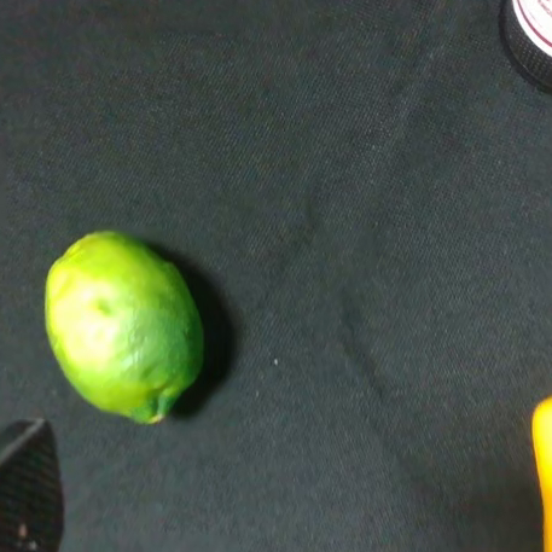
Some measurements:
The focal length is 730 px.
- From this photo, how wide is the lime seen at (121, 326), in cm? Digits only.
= 7.7
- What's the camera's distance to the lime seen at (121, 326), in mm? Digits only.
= 297
